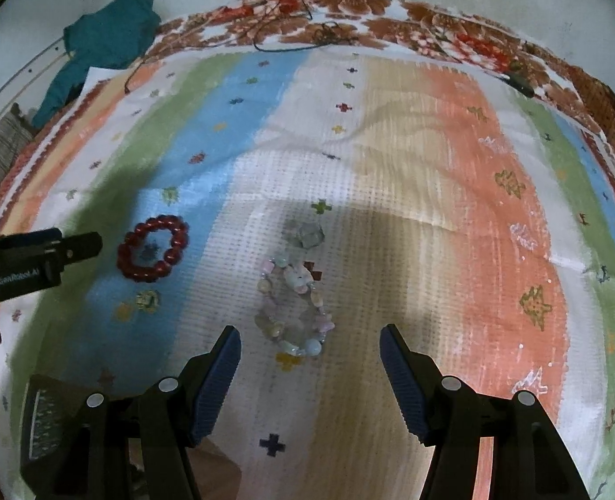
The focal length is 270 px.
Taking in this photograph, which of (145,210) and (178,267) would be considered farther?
(145,210)

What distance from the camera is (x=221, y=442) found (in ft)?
0.433

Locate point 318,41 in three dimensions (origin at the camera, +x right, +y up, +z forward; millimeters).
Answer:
(19, 431, 438)

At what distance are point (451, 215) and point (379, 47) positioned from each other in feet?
1.405

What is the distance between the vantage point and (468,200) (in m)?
0.210

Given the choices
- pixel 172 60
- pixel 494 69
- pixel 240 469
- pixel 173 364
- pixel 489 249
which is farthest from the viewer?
pixel 172 60

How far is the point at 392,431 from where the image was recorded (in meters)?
0.130

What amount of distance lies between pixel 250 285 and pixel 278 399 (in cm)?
7.9

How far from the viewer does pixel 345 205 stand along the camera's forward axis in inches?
8.28

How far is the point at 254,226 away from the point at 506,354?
214 millimetres

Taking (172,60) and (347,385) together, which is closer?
(347,385)

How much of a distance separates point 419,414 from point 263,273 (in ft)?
0.464

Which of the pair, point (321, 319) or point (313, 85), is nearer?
point (321, 319)

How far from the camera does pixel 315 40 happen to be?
441 mm

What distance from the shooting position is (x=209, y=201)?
0.739ft

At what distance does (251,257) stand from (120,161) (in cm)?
24.8

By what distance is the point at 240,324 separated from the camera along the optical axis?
170 mm

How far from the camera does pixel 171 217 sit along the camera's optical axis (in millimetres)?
221

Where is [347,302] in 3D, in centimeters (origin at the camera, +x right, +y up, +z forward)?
(2.6, -3.4, 17.3)

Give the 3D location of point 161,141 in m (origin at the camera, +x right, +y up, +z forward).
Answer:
(-0.182, 0.138, 0.286)

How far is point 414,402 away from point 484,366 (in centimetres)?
11.7

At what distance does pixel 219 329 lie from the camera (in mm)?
169

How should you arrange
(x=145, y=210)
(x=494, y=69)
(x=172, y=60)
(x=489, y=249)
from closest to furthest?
(x=489, y=249), (x=145, y=210), (x=494, y=69), (x=172, y=60)
